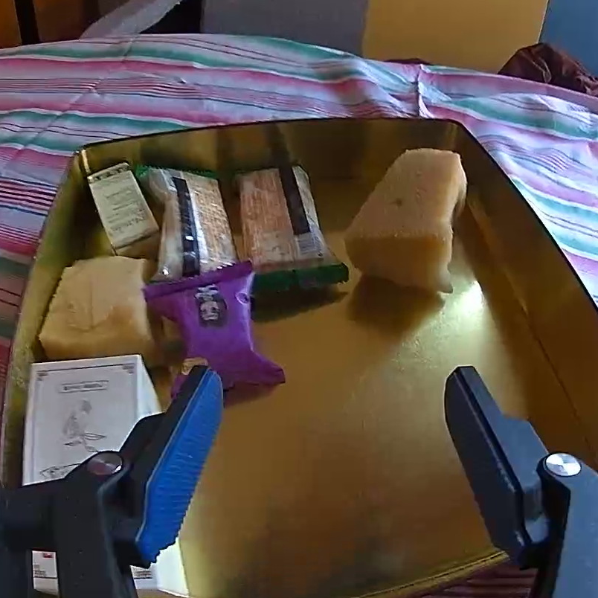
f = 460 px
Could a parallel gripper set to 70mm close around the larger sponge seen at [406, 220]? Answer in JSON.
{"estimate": true}

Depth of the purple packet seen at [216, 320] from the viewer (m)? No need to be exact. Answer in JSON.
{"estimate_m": 0.21}

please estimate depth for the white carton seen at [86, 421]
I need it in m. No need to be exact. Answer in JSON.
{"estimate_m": 0.15}

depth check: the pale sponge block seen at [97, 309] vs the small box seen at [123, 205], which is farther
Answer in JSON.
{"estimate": "small box"}

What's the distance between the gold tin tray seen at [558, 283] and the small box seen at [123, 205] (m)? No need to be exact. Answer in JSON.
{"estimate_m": 0.26}

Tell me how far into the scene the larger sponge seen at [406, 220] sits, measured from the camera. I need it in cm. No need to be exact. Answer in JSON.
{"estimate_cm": 23}

